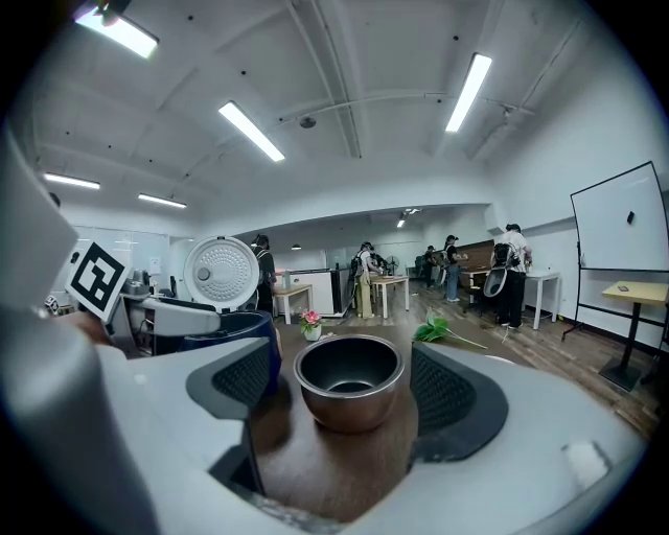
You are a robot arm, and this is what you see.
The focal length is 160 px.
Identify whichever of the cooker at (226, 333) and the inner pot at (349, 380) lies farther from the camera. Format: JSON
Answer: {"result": "inner pot"}
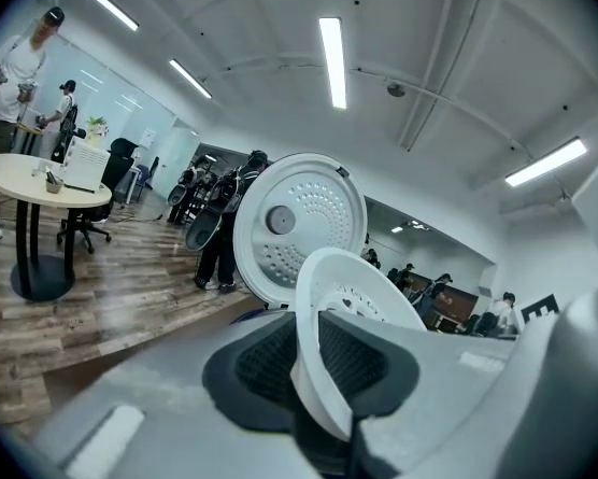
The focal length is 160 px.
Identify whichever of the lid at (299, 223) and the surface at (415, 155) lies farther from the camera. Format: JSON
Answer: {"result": "surface at (415, 155)"}
